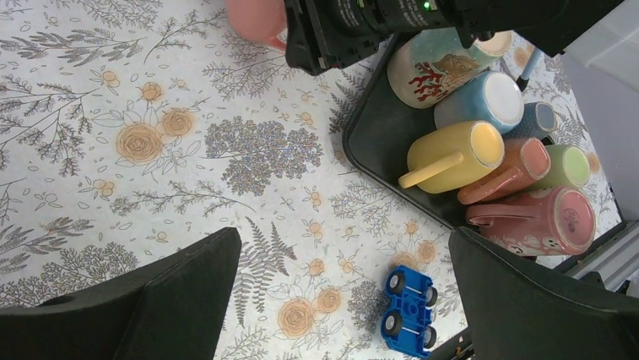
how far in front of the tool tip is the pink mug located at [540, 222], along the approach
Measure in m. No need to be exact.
About 0.16 meters.
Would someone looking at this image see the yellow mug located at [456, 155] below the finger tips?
No.
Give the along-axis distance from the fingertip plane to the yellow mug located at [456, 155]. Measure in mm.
About 206 millimeters.
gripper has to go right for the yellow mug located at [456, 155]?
Yes.
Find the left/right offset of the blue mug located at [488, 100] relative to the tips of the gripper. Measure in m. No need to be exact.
0.17 meters right.
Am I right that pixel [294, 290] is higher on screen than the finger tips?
No.
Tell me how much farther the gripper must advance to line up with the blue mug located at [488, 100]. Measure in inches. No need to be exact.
About 11 inches.
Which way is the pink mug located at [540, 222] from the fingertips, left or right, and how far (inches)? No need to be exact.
9 inches right.
